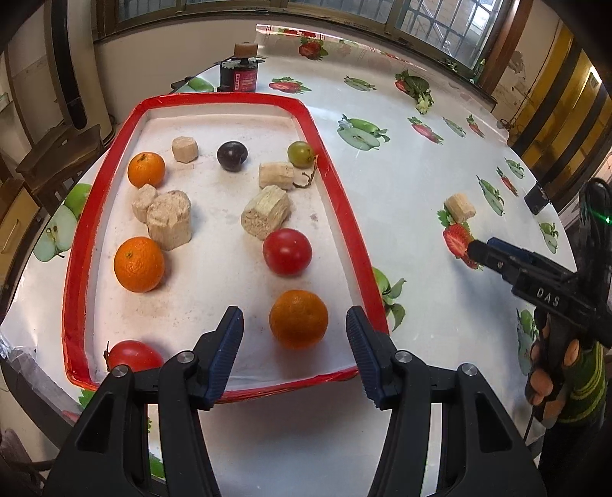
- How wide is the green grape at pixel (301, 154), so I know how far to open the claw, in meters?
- 0.027 m
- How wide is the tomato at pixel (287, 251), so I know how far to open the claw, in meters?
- 0.031 m
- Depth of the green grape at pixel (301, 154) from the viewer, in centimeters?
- 21.0 cm
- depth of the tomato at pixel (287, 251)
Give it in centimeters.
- 14.5 cm
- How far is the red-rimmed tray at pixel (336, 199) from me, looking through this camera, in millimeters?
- 188 mm
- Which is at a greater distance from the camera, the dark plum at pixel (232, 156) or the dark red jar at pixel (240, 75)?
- the dark red jar
